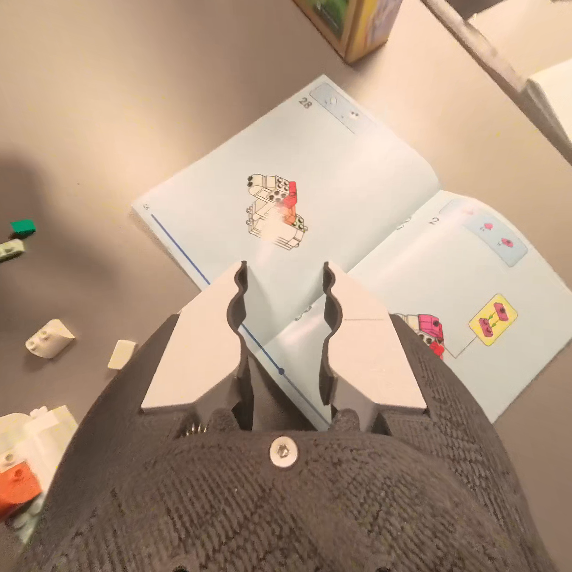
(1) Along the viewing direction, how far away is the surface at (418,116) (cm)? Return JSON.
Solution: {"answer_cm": 18.1}
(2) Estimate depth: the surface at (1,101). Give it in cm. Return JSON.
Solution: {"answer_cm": 16.9}
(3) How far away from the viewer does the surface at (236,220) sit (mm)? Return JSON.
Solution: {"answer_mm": 158}
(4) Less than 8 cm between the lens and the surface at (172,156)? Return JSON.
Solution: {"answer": false}
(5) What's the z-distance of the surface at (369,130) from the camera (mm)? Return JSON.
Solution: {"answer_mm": 178}
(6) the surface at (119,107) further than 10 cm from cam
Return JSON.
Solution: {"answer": true}
